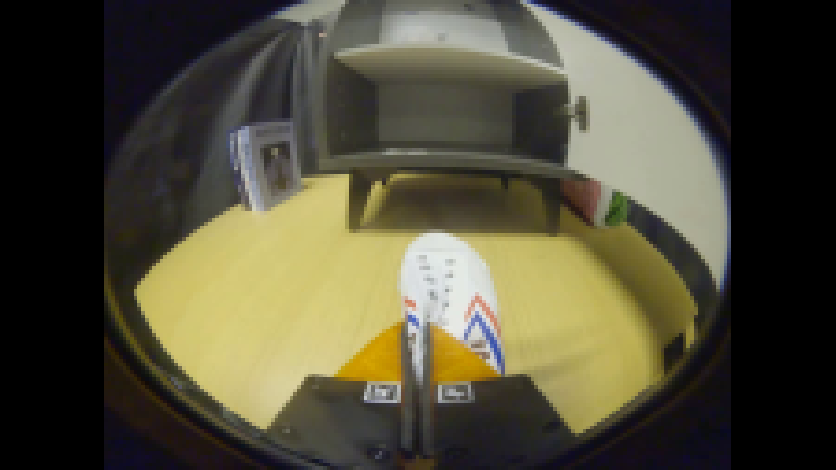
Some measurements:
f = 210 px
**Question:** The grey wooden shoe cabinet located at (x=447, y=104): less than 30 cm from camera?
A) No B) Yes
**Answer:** A) No

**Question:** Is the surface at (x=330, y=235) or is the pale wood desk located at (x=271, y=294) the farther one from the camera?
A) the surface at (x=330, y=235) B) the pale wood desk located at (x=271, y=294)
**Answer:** A) the surface at (x=330, y=235)

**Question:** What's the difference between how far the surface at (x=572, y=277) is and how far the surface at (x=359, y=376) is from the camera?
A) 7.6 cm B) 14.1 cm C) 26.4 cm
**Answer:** B) 14.1 cm

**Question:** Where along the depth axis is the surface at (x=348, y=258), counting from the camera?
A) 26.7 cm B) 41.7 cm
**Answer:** A) 26.7 cm

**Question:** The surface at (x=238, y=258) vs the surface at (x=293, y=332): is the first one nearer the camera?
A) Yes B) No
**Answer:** B) No

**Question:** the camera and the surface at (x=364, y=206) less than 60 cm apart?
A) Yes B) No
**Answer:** A) Yes

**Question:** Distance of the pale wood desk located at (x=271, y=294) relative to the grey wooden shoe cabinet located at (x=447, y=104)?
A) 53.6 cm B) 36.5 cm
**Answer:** A) 53.6 cm

